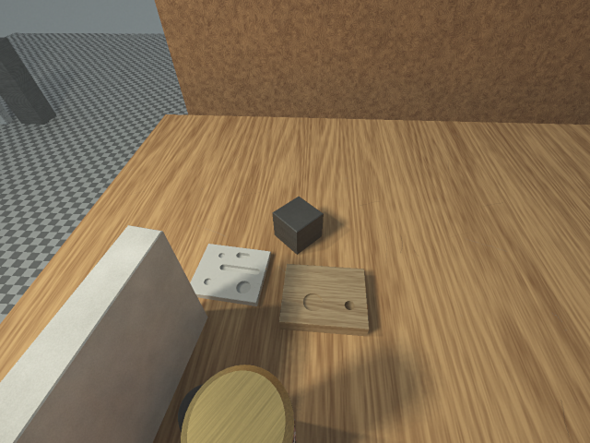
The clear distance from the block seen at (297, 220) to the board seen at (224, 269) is 2.4 centimeters.
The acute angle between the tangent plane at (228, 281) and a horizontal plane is 0 degrees.
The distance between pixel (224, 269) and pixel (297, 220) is 10.5 centimeters.
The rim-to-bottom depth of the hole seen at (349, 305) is 0.8 centimeters.
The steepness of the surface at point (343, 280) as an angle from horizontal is 0 degrees.
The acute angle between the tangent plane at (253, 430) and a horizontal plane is 0 degrees.
